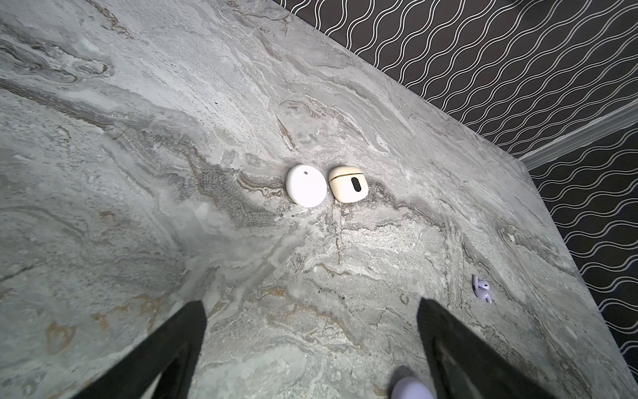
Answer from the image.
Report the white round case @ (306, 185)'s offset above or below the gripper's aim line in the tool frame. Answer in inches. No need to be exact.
Down by 1 inch.
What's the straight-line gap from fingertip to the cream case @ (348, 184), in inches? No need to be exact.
Around 8 inches.
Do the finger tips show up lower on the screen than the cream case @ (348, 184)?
Yes.
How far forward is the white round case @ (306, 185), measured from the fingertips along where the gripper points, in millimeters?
Around 162 millimeters.
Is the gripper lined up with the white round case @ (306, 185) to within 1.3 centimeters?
No.
